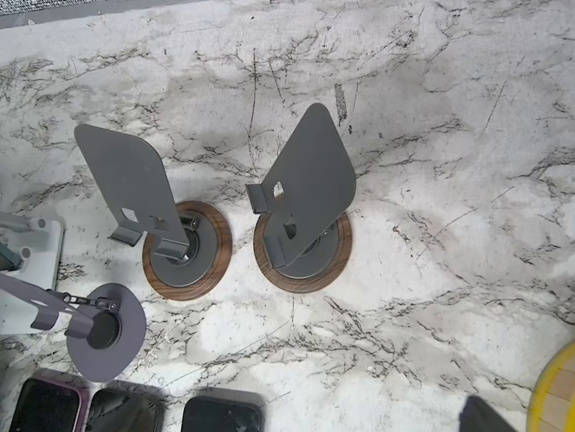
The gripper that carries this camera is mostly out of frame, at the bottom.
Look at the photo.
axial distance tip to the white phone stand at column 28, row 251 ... 24.3 cm
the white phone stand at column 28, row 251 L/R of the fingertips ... left
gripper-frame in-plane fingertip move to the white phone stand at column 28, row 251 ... 28.0 cm left / 9.9 cm down
